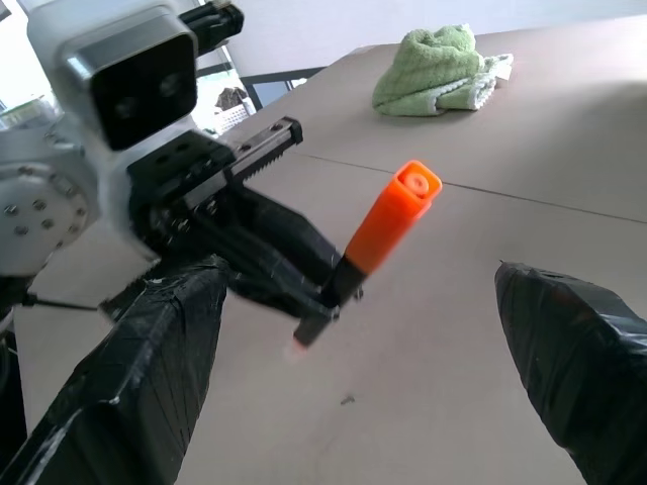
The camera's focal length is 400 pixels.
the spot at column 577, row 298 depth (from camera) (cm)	7
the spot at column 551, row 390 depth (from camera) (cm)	8
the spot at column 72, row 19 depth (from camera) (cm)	12
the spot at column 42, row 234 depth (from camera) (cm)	20
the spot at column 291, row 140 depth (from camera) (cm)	19
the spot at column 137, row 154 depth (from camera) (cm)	16
